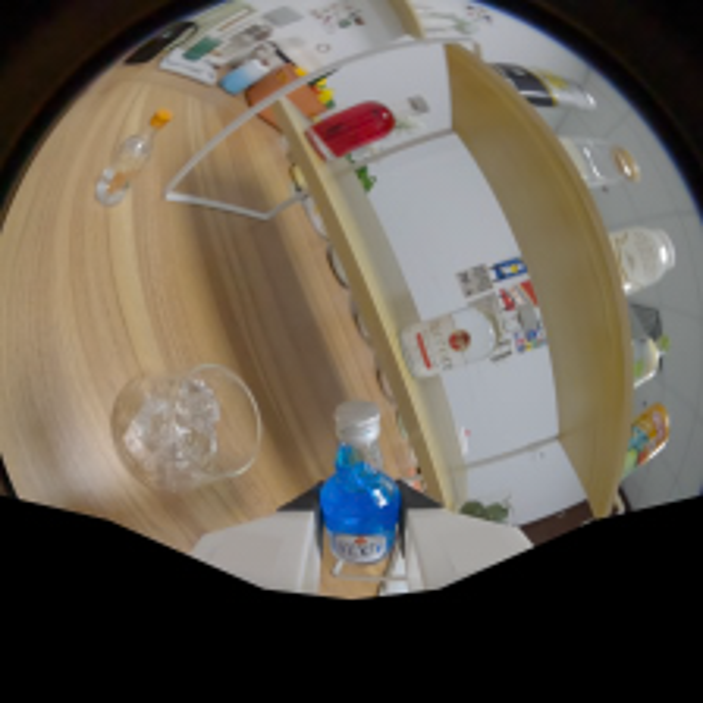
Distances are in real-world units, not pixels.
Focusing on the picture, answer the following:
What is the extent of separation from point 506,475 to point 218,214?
2674 mm

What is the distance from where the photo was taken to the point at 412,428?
0.172m

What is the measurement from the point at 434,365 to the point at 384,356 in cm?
3.6

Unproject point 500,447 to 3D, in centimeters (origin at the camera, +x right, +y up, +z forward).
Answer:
(125.9, -79.5, 198.1)

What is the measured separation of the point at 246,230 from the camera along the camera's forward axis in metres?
0.330

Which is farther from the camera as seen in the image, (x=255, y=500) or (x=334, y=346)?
(x=334, y=346)

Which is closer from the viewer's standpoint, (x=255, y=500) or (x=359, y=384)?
(x=255, y=500)

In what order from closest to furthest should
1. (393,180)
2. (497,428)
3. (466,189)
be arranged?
(466,189)
(393,180)
(497,428)

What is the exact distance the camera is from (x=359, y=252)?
0.544 ft

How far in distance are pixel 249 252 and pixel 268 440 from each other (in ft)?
0.772

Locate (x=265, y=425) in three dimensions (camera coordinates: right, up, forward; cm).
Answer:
(-8.8, -7.3, 26.4)

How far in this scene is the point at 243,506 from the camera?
0.200 metres

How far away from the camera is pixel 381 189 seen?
1.795 metres

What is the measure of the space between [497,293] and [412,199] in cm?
91.9

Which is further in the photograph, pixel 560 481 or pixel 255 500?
pixel 560 481

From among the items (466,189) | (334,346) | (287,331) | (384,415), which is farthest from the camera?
(466,189)

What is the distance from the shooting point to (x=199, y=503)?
16.3 centimetres

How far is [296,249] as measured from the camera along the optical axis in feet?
1.479

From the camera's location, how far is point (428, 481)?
178 millimetres

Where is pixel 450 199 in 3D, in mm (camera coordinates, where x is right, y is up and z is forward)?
(713, 1116, 1664)

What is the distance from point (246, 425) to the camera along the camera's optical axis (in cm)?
15.7

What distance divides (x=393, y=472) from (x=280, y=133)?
916mm

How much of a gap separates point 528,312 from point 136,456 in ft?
0.873
